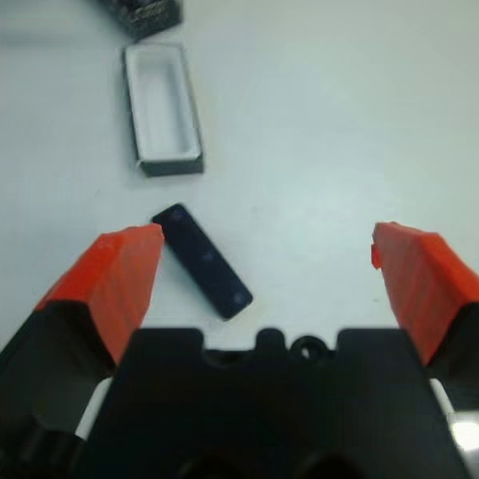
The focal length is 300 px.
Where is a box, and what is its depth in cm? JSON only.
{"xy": [164, 105], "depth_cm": 21.7}
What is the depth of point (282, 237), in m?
0.232
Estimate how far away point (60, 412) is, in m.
0.067
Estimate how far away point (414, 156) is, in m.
0.281
